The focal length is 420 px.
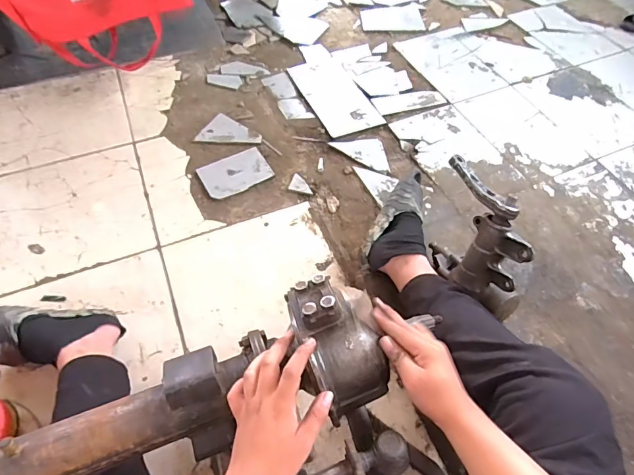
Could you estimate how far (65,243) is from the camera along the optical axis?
1030mm

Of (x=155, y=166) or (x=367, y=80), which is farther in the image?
(x=367, y=80)

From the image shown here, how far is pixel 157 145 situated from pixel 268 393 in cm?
92.8

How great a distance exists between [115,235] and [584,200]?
124.4cm

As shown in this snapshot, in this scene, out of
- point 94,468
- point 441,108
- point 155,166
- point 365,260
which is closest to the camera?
point 94,468

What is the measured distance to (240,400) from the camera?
514mm

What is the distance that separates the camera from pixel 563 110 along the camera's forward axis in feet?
4.276

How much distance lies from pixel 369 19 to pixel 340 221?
0.907m

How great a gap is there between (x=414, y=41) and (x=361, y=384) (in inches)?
52.99

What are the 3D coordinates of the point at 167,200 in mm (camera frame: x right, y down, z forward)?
(-392, -96, 1109)

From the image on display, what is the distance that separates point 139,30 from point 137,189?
63.4 cm

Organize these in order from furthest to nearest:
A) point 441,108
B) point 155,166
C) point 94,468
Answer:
point 441,108 > point 155,166 > point 94,468

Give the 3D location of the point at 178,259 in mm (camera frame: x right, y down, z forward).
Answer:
(-336, 54, 1024)

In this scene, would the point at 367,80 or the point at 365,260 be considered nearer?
the point at 365,260

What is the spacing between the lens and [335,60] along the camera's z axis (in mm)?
1415

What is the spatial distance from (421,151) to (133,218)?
81.7cm

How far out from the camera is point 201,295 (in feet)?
3.192

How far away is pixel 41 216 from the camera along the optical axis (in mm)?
1066

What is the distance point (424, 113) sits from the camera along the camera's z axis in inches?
50.95

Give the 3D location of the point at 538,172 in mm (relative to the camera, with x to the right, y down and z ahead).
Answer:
(640, -187, 1179)

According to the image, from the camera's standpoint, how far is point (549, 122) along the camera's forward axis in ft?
4.219

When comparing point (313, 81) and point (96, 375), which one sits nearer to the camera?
point (96, 375)

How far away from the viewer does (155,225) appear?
1071mm
